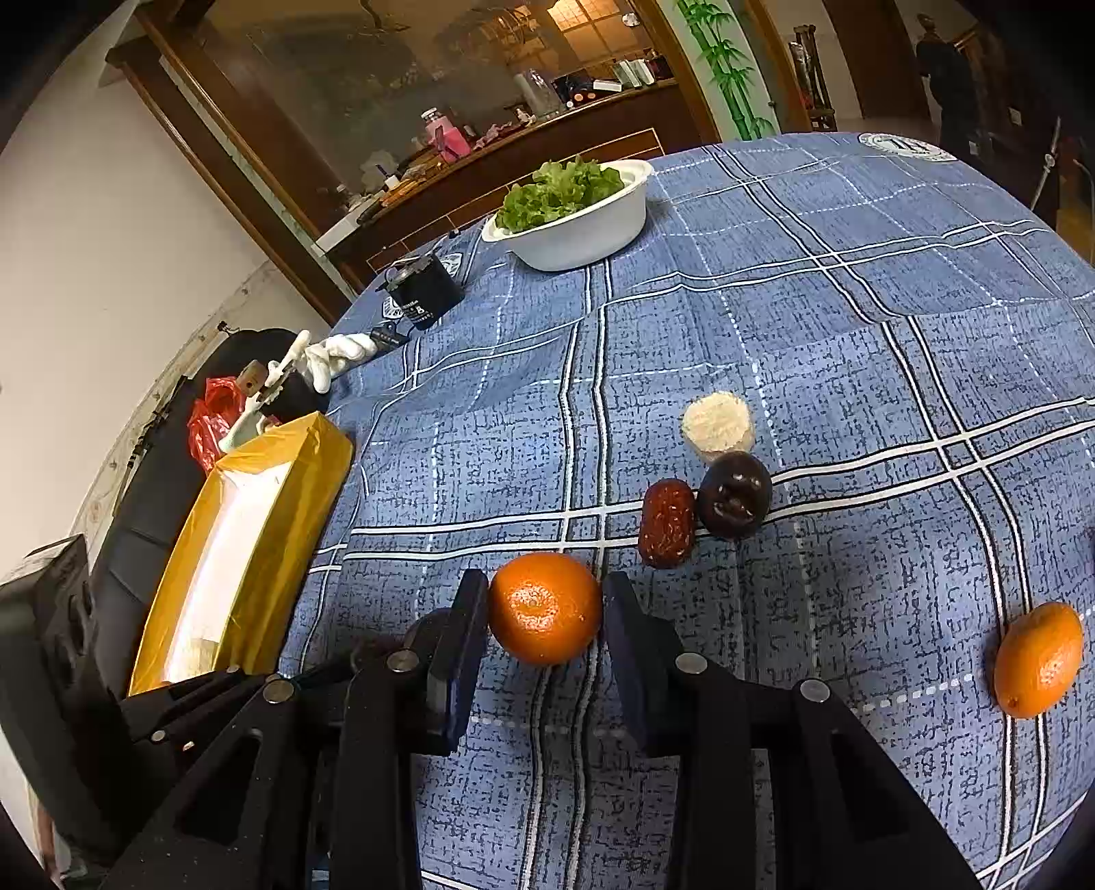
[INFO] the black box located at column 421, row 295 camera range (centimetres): 35
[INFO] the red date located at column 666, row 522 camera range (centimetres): 13
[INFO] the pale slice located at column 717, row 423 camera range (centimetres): 15
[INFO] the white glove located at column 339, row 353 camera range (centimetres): 36
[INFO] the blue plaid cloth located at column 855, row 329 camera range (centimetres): 15
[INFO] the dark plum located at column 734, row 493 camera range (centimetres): 12
